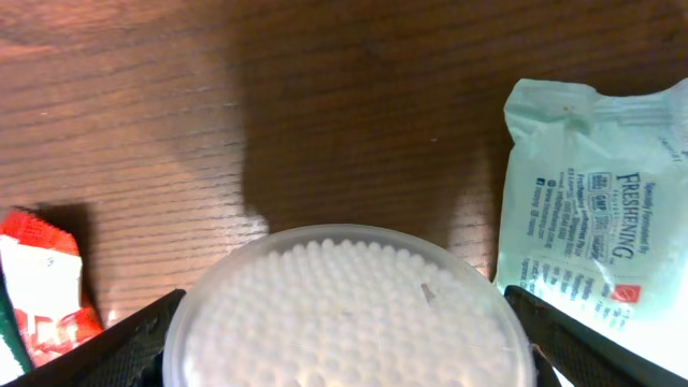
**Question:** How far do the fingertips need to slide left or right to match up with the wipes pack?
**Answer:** right 5.9 cm

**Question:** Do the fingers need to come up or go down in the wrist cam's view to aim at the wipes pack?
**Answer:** up

